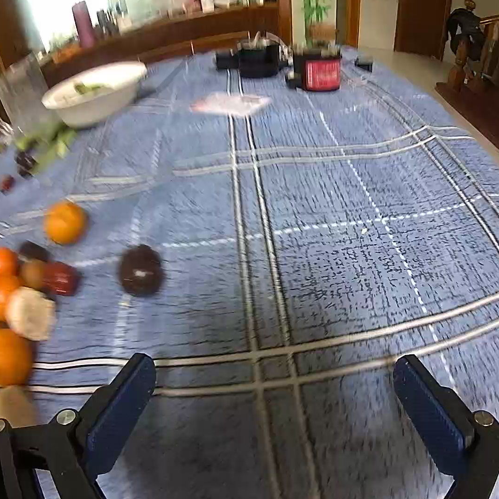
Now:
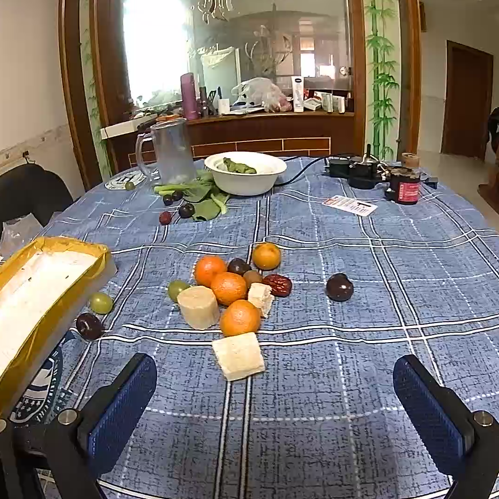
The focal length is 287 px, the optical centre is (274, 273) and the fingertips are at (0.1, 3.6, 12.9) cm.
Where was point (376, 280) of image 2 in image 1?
[223, 238]
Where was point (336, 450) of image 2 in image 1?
out of view
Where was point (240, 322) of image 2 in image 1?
out of view
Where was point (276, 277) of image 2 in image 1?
[57, 267]
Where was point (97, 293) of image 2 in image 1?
out of view
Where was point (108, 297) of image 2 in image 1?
out of view
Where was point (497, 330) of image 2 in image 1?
[469, 346]
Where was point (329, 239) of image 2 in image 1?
[168, 167]
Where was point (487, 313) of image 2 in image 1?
[451, 301]
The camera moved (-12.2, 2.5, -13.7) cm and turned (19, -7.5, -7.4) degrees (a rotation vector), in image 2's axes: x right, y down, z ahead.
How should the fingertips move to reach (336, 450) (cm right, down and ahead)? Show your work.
Same point in image 1: out of view, so can't triangulate
Depth ≈ 15.9 cm
Right of the camera ≈ 4.1 cm
Down from the camera ≈ 11.6 cm
Offset = (right, down, depth) - fingertips = (4.1, 11.6, 15.9) - (0.1, 3.6, 12.9) = (4.0, 8.0, 3.0) cm
Between the fingers? no
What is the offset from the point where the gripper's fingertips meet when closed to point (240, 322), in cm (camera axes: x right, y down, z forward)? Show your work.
Same point in image 1: out of view, so can't triangulate
Depth ≈ 23.1 cm
Right of the camera = (x - centre x) × depth / focal length = (240 - 274) × 23.1 / 287 = -2.7 cm
Down from the camera = (y - centre y) × depth / focal length = (322 - 273) × 23.1 / 287 = 3.9 cm
Offset = (right, down, depth) - fingertips = (-2.7, 3.9, 23.1) - (0.1, 3.6, 12.9) = (-2.8, 0.3, 10.2) cm
Between the fingers? no
